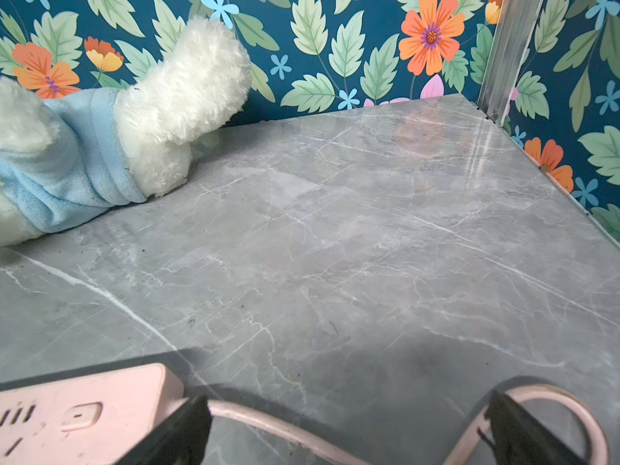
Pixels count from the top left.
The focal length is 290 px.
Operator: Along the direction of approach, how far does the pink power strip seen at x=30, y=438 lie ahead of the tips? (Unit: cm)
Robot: 2.2cm in the pointing direction.
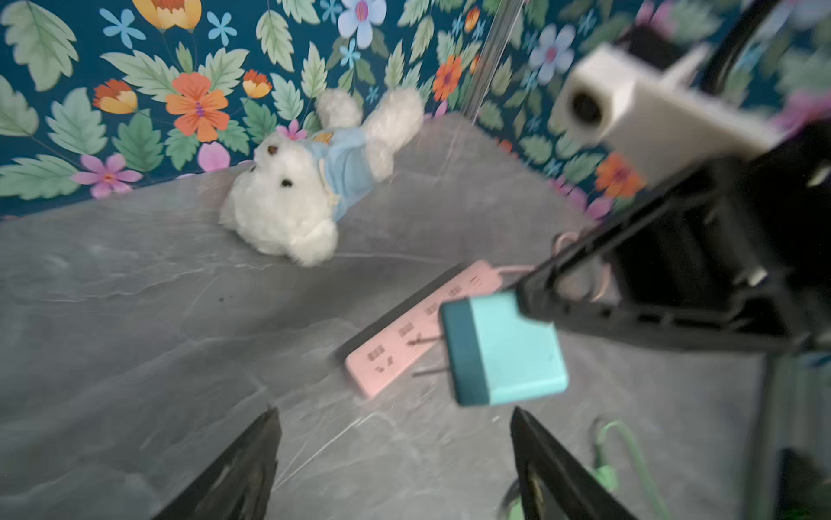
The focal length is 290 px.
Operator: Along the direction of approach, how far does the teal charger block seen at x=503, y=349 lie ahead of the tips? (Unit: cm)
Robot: 2.9cm in the pointing direction.
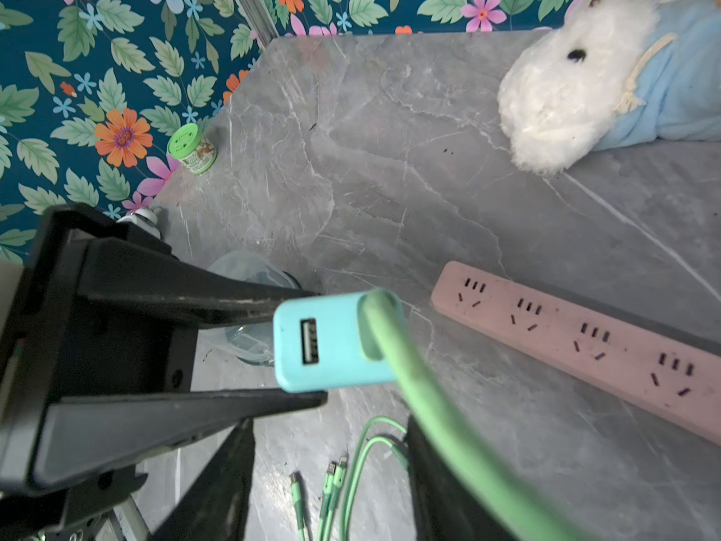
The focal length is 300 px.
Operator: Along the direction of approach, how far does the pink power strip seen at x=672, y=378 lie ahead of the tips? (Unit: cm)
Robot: 7.9cm in the pointing direction.
